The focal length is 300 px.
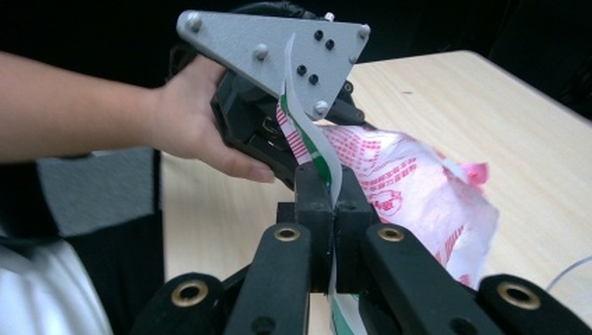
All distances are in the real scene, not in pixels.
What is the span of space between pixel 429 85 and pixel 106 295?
540mm

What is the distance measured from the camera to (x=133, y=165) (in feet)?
3.903

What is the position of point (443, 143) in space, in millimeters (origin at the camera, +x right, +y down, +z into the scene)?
(198, -32, 406)

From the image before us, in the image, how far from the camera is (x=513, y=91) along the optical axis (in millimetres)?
507

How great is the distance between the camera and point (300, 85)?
13.3cm

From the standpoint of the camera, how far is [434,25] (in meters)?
1.406

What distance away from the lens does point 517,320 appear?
0.050 metres

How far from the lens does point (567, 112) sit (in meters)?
0.469

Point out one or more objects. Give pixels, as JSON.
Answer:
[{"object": "thin white-and-green strip", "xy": [307, 133]}]

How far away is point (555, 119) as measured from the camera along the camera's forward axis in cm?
45.6

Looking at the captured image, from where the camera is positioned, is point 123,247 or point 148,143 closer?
point 148,143

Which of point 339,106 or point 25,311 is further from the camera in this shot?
point 25,311

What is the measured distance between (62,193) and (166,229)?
1.055 m

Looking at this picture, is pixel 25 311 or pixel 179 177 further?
pixel 179 177

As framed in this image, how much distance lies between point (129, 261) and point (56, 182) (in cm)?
103.3

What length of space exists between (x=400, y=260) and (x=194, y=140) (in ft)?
0.547

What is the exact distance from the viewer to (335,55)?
0.470 ft

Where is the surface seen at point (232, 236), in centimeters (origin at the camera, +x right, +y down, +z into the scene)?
(-6.2, 6.8, 29.9)
